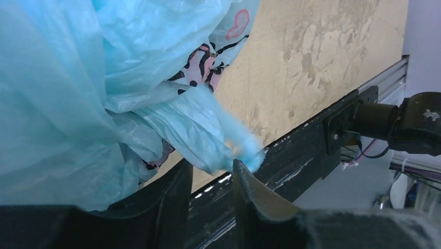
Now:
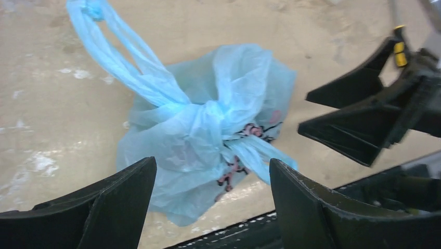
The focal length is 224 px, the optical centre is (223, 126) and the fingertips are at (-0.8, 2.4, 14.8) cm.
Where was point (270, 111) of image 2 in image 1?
[233, 11]
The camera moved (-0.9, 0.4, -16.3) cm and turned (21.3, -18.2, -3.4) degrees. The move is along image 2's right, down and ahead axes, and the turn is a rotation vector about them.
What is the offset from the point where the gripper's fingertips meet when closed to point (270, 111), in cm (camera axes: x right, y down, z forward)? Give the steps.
In image 1: (233, 11)
Lens distortion: small
Corrected for the turn = (233, 11) rotated by (-21.3, 18.2, 3.4) degrees = (308, 102)
Disparity in x = 308 - 270 = 38 px
Pixels from centre = 308 - 223 = 85 px
Depth = (focal length * move right - pixels from centre * move ahead) / disparity = (224 * (-0.9) - 85 * (-16.3)) / 38 = (-201.6 - (-1385.5)) / 38 = 1183.9 / 38 = 31.2 cm
Right of the camera = (x - centre x) * depth / focal length = (270 - 223) * 31.2 / 224 = 6.5 cm
Down from the camera = (y - centre y) * depth / focal length = (111 - 126) * 31.2 / 224 = -2.1 cm
From the fingertips = (right, down, depth) - fingertips = (6.5, -2.1, 31.2) - (-0.8, 2.4, 14.8) = (7.3, -4.5, 16.4) cm
Would closing now pinch that exact spot? no
